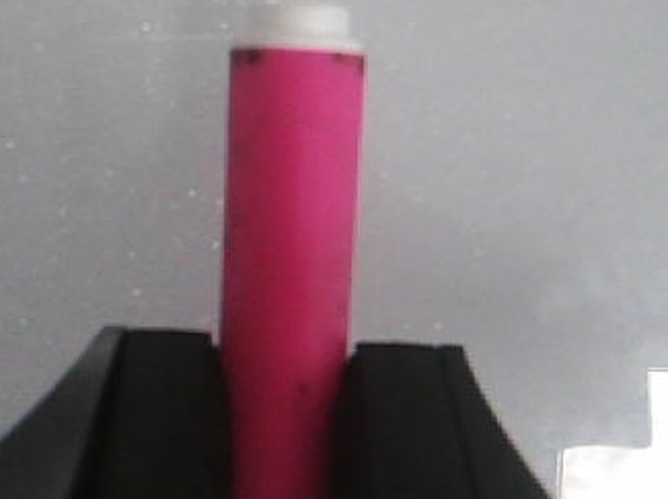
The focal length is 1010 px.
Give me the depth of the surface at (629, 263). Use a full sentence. Looking through the camera, the surface at (629, 263) is about 0.151 meters away.
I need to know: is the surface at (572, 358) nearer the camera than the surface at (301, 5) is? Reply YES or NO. NO.
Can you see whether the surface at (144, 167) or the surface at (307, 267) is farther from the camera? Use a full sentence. Between the surface at (144, 167) and the surface at (307, 267), the greater distance from the camera belongs to the surface at (144, 167).
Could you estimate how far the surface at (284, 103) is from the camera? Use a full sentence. Looking through the camera, the surface at (284, 103) is about 0.103 meters away.
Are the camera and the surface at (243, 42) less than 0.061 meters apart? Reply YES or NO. NO.
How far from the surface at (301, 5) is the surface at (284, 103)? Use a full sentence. The surface at (301, 5) lies at a distance from the surface at (284, 103) of about 0.011 meters.
